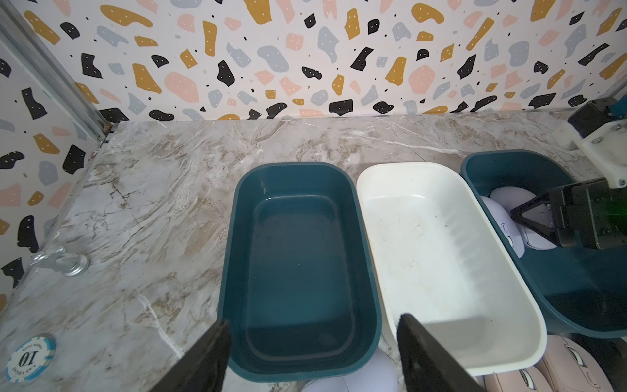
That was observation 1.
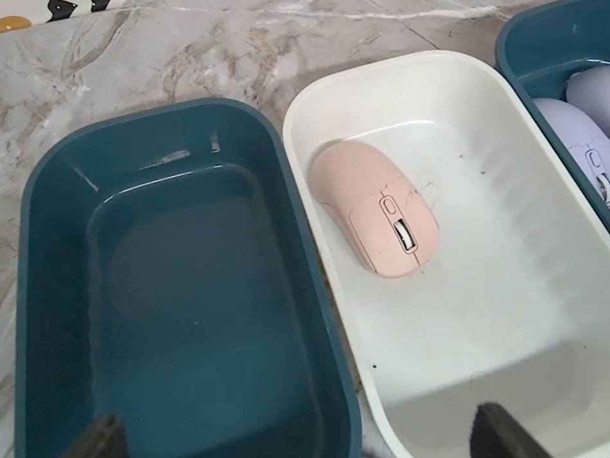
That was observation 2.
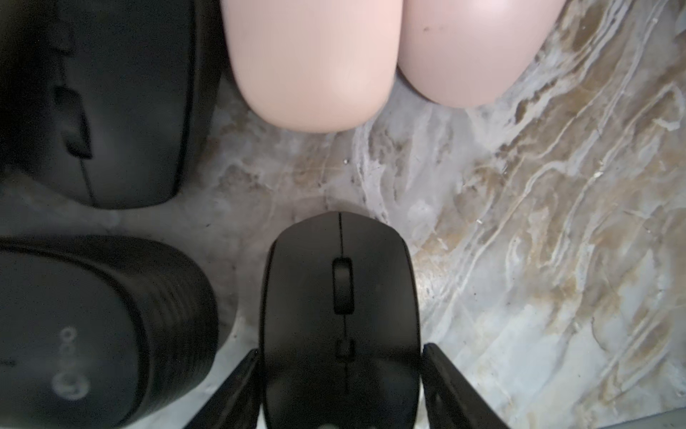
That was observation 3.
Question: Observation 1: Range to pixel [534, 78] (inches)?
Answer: roughly 19.4 inches

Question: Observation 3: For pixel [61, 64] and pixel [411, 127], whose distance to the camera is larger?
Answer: pixel [411, 127]

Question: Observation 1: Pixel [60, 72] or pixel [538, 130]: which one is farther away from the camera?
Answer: pixel [538, 130]

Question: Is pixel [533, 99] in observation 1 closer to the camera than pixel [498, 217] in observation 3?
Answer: nope

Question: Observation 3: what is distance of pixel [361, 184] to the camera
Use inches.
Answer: roughly 4.0 inches

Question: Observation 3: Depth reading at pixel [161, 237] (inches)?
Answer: roughly 3.7 inches

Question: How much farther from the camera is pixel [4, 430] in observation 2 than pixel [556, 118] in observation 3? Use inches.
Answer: 6.6 inches

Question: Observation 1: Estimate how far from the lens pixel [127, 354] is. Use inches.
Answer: roughly 9.9 inches

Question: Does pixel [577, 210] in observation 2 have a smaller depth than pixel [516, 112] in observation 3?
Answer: nope

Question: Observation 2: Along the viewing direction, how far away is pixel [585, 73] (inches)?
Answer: roughly 14.1 inches

